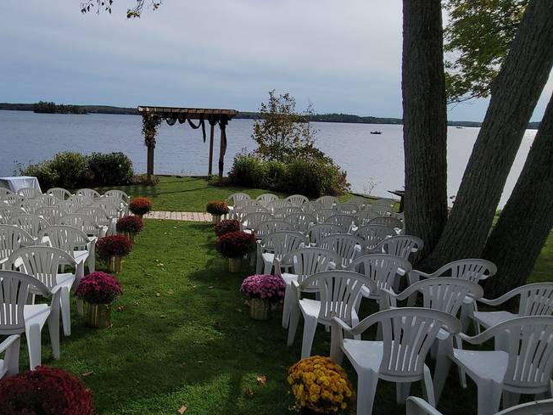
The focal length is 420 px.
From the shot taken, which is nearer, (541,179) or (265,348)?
(265,348)

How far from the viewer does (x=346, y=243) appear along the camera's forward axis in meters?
5.33

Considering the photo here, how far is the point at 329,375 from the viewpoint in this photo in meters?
2.94

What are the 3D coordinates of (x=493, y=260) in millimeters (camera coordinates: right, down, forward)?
(2673, 642, 5291)

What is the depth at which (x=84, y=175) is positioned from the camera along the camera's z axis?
14313 millimetres

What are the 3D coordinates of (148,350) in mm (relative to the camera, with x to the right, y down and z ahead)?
(-1213, 1335, 3942)

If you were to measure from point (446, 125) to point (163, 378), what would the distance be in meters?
4.61

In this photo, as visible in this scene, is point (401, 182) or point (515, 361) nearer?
point (515, 361)

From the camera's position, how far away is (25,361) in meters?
3.56

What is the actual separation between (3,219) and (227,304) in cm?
341

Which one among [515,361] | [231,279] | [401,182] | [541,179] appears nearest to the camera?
[515,361]

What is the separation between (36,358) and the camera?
3.25m

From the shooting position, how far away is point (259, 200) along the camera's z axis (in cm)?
873

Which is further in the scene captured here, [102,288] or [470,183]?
[470,183]

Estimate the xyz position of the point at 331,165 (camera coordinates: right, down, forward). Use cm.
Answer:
(207, -160, 1592)

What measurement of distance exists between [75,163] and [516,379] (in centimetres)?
1437

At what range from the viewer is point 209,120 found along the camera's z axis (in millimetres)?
17179

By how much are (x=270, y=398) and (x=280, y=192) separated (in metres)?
12.3

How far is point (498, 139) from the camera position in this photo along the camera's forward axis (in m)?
4.81

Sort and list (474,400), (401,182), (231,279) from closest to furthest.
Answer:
(474,400) < (231,279) < (401,182)

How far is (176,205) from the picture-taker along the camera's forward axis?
1203 cm

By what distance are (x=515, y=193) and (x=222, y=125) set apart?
13.2 m

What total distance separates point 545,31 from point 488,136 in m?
1.19
